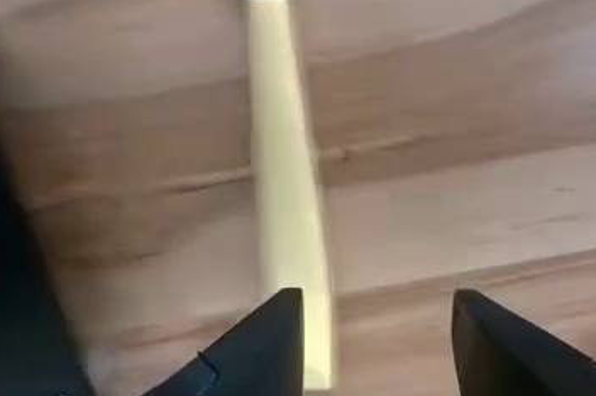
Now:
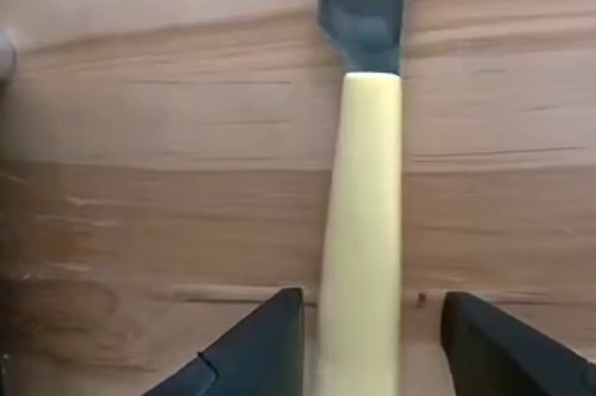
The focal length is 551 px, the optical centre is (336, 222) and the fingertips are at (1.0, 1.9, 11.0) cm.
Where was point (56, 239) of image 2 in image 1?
[62, 168]
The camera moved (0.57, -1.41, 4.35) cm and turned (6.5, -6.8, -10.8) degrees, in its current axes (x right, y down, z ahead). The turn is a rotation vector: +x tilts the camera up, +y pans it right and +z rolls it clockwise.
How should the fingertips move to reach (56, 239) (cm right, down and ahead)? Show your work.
Same point in image 1: (62, 168)
Lens distortion: small
Corrected for the turn = (62, 168) rotated by (-6.5, 6.8, 10.8) degrees = (149, 190)
Shift in x = 149 - 56 = 93 px
Pixels from centre = 149 - 336 = -187 px
Depth = (focal length * move right - pixels from centre * move ahead) / shift = (551 * 0.57 - (-187) * 4.35) / 93 = (314.07 - (-813.45)) / 93 = 1127.52 / 93 = 12.1 cm
Right of the camera = (x - centre x) * depth / focal length = (56 - 336) * 12.1 / 551 = -6.1 cm
Down from the camera = (y - centre y) * depth / focal length = (239 - 222) * 12.1 / 551 = 0.4 cm
Offset = (right, down, depth) - fingertips = (-6.1, 0.4, 12.1) - (1.0, 1.9, 11.0) = (-7.1, -1.5, 1.1) cm
Between the fingers? no
